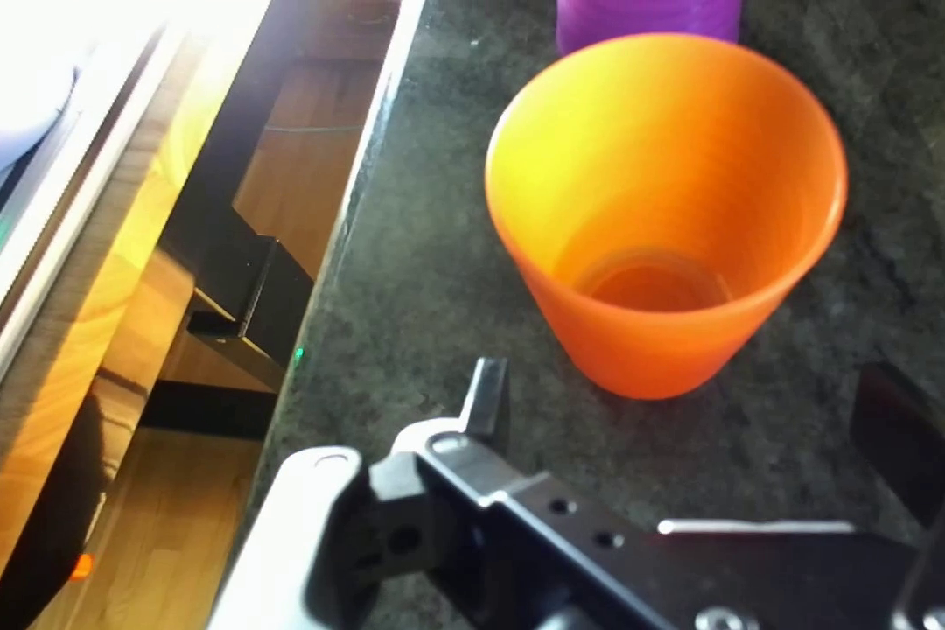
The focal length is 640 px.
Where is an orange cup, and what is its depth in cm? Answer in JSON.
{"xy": [651, 350], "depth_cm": 14.1}
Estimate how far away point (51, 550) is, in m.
0.374
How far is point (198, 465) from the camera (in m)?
1.142
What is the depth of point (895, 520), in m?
0.184
